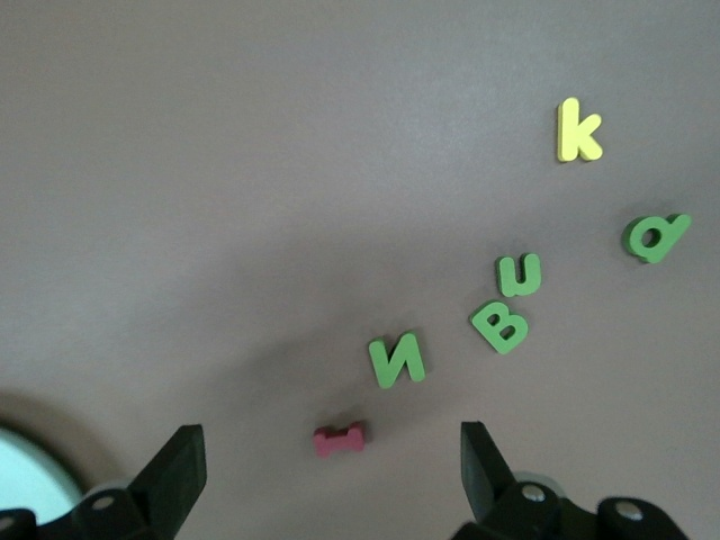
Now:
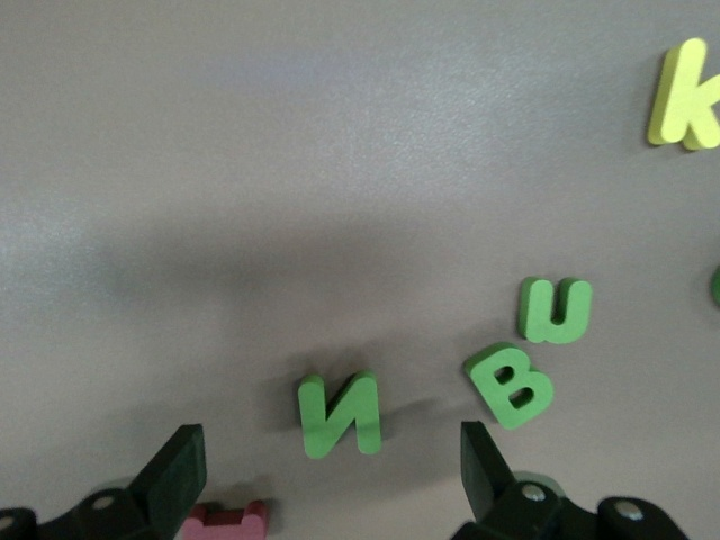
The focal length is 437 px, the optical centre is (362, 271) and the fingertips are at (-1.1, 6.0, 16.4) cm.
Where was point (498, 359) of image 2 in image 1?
[488, 310]
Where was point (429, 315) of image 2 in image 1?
[441, 290]
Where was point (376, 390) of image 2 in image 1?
[416, 341]
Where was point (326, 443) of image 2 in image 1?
[391, 378]
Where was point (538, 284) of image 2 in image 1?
[504, 260]
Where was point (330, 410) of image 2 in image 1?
[390, 357]
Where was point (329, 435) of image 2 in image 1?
[391, 373]
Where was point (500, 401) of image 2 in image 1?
[494, 336]
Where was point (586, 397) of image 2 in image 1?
[552, 327]
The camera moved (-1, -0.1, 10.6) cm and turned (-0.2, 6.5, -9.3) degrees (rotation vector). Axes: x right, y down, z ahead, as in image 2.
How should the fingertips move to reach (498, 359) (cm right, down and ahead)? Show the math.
In image 1: (488, 310)
Lens distortion: small
Without the rotation = (488, 310) rotated by (0.2, -6.5, 9.3) degrees = (428, 323)
Parallax in x = 428 - 498 = -70 px
Pixels from centre = 428 - 362 = 66 px
Depth = (focal length * move right - pixels from centre * move ahead) / parallax = (437 * (-1) - 66 * 10.6) / (-70) = (-437 - 699.6) / (-70) = -1136.6 / (-70) = 16.2 cm
Right of the camera = (x - centre x) * depth / focal length = (498 - 362) * 16.2 / 437 = 5.0 cm
Down from the camera = (y - centre y) * depth / focal length = (359 - 271) * 16.2 / 437 = 3.3 cm
Offset = (right, down, depth) - fingertips = (5.0, 3.3, 16.2) - (-1.1, 6.0, 16.4) = (6.1, -2.7, -0.2) cm
Between the fingers? no
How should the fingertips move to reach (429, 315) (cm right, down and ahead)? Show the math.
In image 1: (441, 290)
Lens distortion: small
Without the rotation = (441, 290) rotated by (0.2, -6.5, 9.3) degrees = (387, 297)
Parallax in x = 387 - 429 = -42 px
Pixels from centre = 387 - 362 = 25 px
Depth = (focal length * move right - pixels from centre * move ahead) / parallax = (437 * (-1) - 25 * 10.6) / (-42) = (-437 - 265) / (-42) = -702 / (-42) = 16.7 cm
Right of the camera = (x - centre x) * depth / focal length = (429 - 362) * 16.7 / 437 = 2.6 cm
Down from the camera = (y - centre y) * depth / focal length = (315 - 271) * 16.7 / 437 = 1.7 cm
Offset = (right, down, depth) - fingertips = (2.6, 1.7, 16.7) - (-1.1, 6.0, 16.4) = (3.7, -4.3, 0.3) cm
Between the fingers? no
